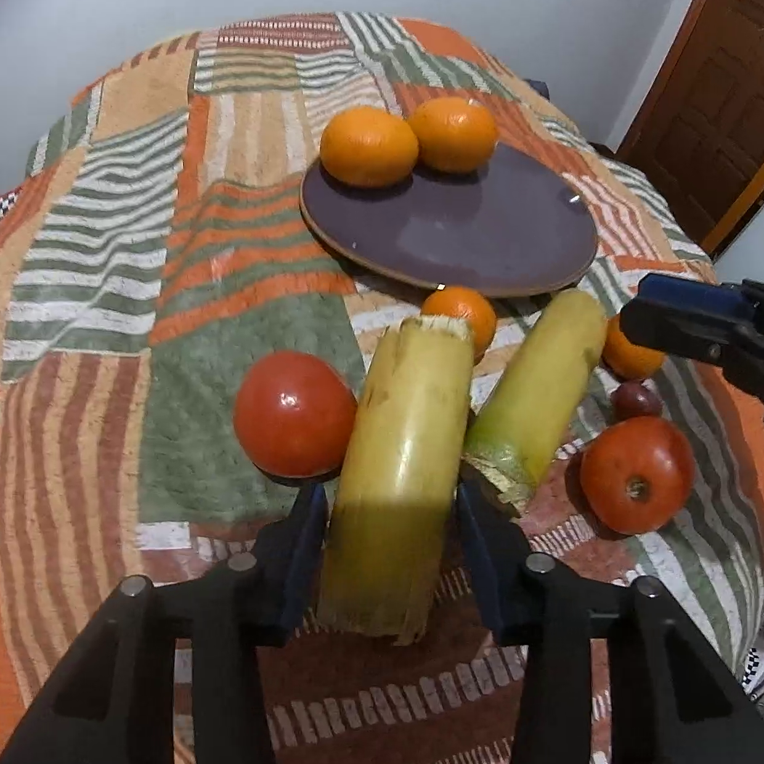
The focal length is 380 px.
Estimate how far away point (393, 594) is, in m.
0.098
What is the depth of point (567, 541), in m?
0.136
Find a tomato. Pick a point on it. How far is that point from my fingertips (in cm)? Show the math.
Where the fingertips would meet: pixel (393, 493), depth ≈ 13.1 cm
Tomato: pixel (293, 413), depth ≈ 12.1 cm
Ahead = object depth - fingertip depth = 12.1 - 13.1 = -1.0 cm
Right of the fingertips ≈ -3.2 cm
Down from the fingertips ≈ -2.9 cm
Straight-line distance = sqrt(ahead^2 + right^2 + down^2) = sqrt((-1.0)^2 + (-3.2)^2 + (-2.9)^2) = 4.4 cm
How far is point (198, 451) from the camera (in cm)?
14.2
